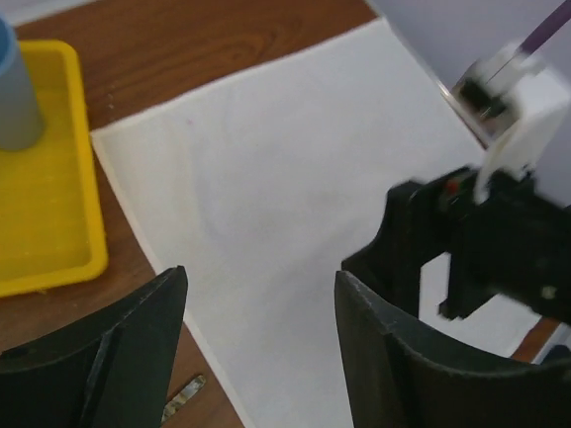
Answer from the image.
Tell me by how much the spot at (221, 148) is farther from the camera than the spot at (24, 212). (in centimeters)
Looks like 8.1cm.

nearer the camera? the spot at (395, 329) or the spot at (51, 124)
The spot at (395, 329) is in front.

So how far is the spot at (132, 320) from the spot at (24, 212) (centimeters)?
Approximately 37.1cm.

Find the depth of the spot at (121, 396). (in centimeters)
The spot at (121, 396) sits about 8.5cm away.

how far away is the spot at (126, 406) from the camera in this shot
(in centimeters)
About 8.8cm.

Depth of the spot at (132, 320) from the viewer (centimeters)?
About 9.2cm.

what's the real distance the spot at (126, 406) to the spot at (221, 148)
(in centimeters)
Around 39.8cm, point to point.

Estimate the real-world distance between the spot at (51, 124) and the spot at (121, 396). (in centimeters)
They're about 42.2cm apart.

